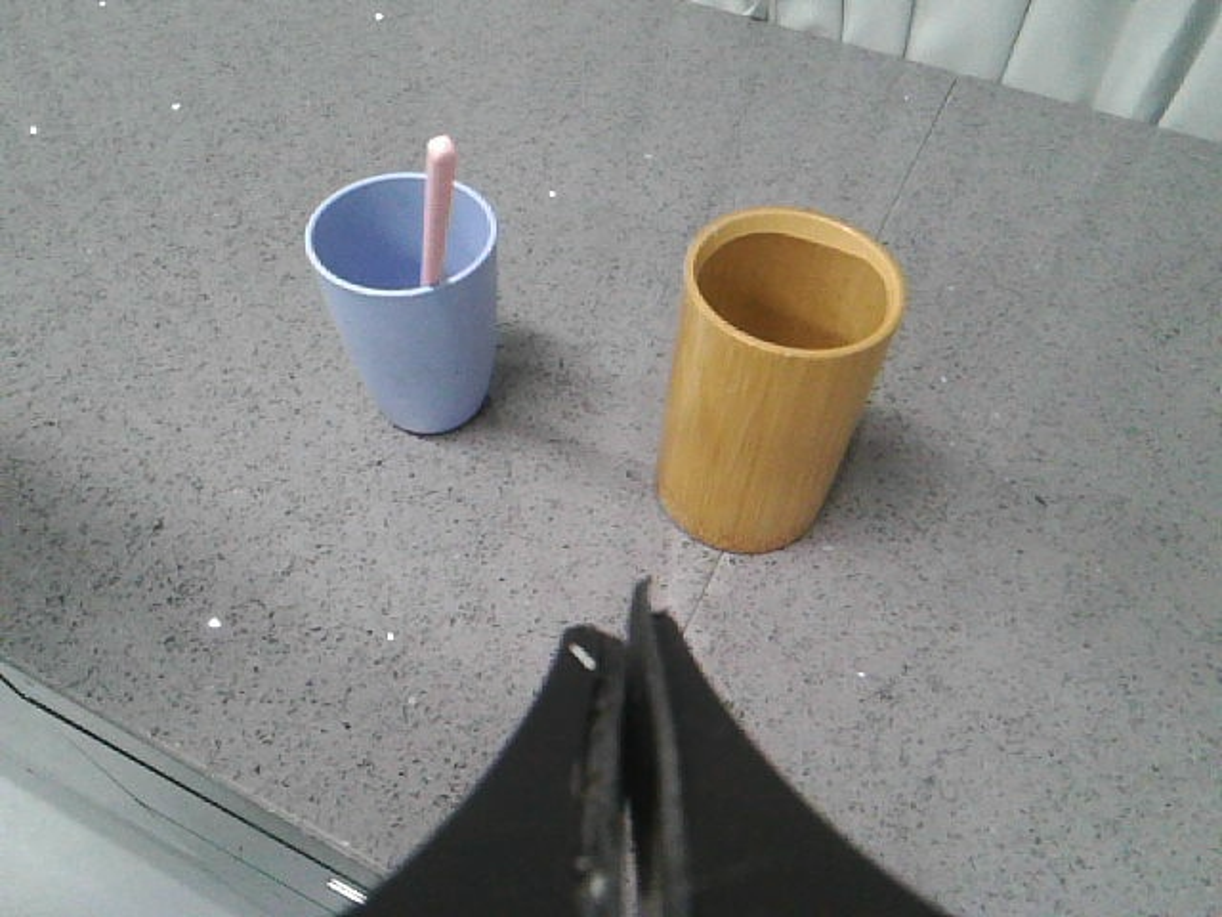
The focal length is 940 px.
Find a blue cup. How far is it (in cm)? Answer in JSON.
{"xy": [417, 342], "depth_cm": 39.3}
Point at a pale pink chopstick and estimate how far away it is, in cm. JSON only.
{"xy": [443, 157], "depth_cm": 27.4}
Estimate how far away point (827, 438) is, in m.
0.364
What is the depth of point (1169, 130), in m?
0.644
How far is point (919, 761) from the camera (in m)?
0.368
